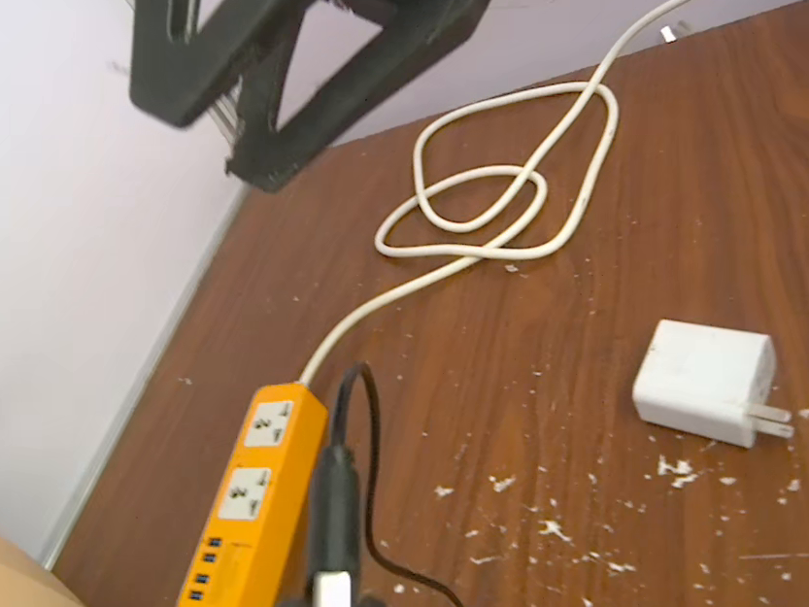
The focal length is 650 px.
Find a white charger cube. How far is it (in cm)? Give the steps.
Location: (706, 373)
Opposite edges: (709, 436), (725, 328)
Span in the image = sqrt((725 - 709)^2 + (436 - 328)^2) = 109 px
Actual span: about 5.2 cm
Depth = focal length * actual span / span in the image = 650 * 5.2 / 109 = 31.0 cm
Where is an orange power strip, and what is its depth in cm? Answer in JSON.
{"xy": [234, 580], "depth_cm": 38.9}
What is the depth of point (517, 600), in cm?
32.8
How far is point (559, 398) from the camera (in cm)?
38.7
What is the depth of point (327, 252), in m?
0.615
